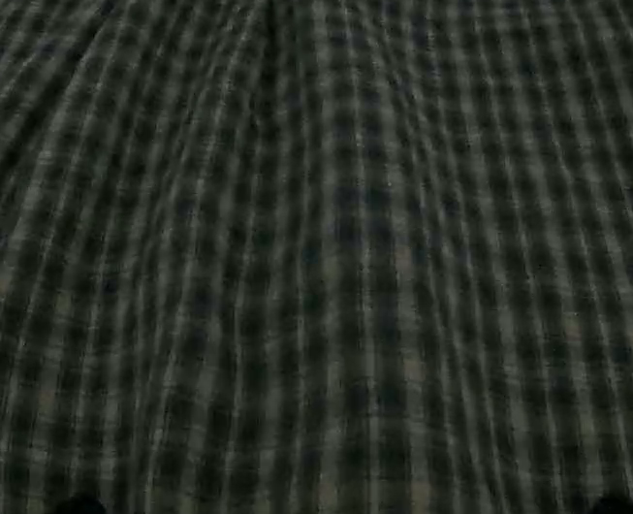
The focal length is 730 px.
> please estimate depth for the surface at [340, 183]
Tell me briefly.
The camera is separated from the surface at [340, 183] by 16.7 cm.
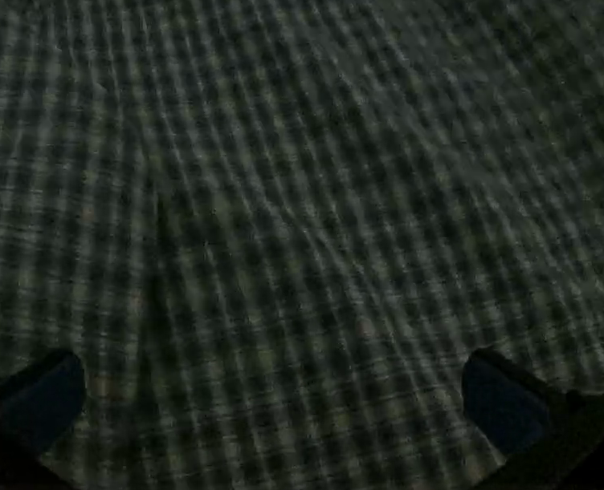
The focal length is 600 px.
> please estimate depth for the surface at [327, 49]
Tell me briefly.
The camera is separated from the surface at [327, 49] by 24.0 cm.
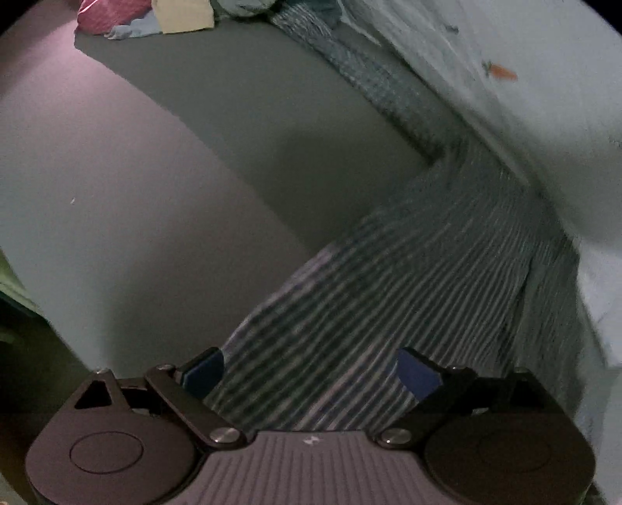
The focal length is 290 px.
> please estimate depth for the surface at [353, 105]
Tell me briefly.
The camera is separated from the surface at [353, 105] by 31.0 cm.
